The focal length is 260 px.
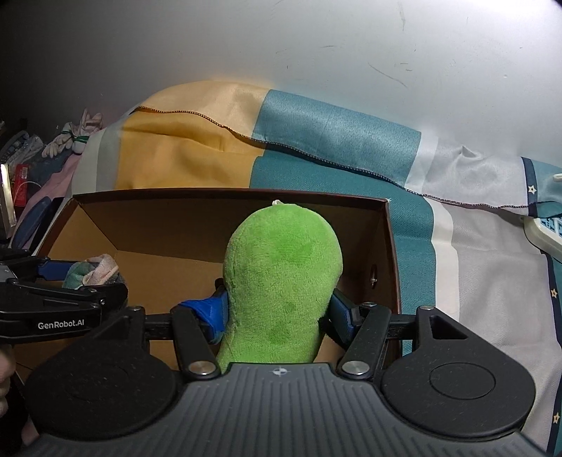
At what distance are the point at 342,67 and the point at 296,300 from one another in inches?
13.26

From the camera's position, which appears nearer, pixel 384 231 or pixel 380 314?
pixel 380 314

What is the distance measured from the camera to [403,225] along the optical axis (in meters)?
0.29

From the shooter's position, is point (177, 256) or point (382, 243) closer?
point (382, 243)

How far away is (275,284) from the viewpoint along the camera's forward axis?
0.11 meters

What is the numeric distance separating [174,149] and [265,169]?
154 mm

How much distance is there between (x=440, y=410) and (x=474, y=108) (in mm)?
406

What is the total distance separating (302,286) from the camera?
113 millimetres

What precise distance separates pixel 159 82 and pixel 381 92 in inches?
15.62

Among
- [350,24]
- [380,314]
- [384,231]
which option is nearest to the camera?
[380,314]

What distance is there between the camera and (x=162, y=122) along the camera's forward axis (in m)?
0.35

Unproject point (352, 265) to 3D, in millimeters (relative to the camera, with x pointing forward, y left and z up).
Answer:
(252, -70, -37)

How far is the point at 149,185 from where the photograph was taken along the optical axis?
35.7 cm

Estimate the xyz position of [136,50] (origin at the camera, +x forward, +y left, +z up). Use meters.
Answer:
(0.356, 0.278, 0.340)

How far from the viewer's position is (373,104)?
1.115 ft

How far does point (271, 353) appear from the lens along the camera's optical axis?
11.1 centimetres

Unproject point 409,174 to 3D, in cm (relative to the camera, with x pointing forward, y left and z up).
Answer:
(32.9, -17.7, 7.5)

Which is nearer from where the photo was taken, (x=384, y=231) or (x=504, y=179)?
(x=384, y=231)

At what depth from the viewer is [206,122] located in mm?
359

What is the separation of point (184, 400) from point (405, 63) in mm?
395

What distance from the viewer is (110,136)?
13.30 inches

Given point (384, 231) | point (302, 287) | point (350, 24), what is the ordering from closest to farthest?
point (302, 287)
point (384, 231)
point (350, 24)
